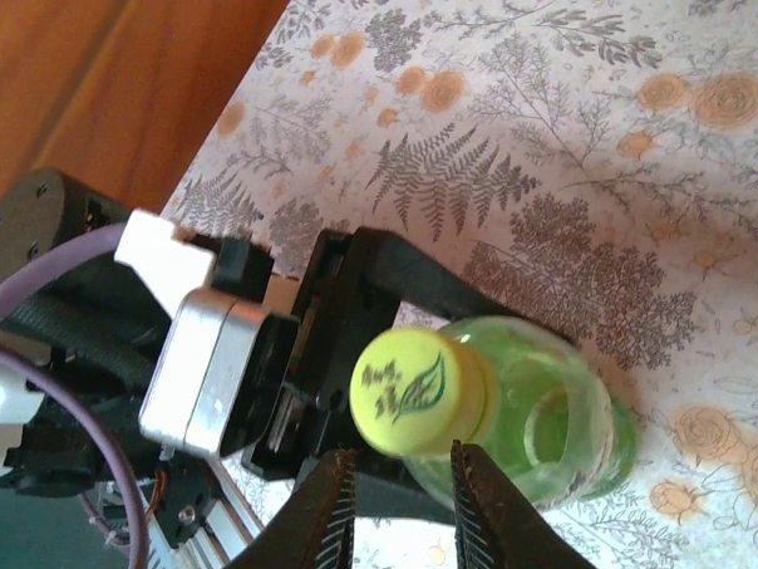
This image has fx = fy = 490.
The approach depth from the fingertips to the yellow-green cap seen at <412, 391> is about 1.6cm.
